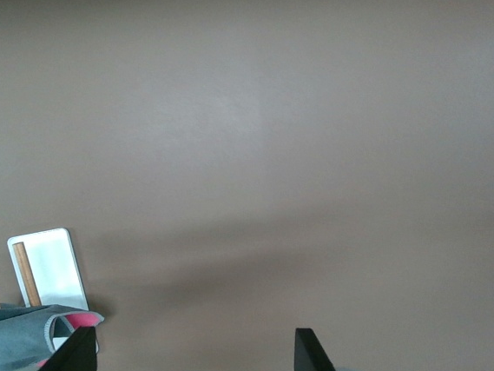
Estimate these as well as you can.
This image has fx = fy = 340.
With respect to the fingers, the towel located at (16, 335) is located on the left.
To be aimed dead at the towel, I should move in my camera view down.
The forward offset of the towel from the gripper's fingertips along the gripper's pointing direction is 276 millimeters.
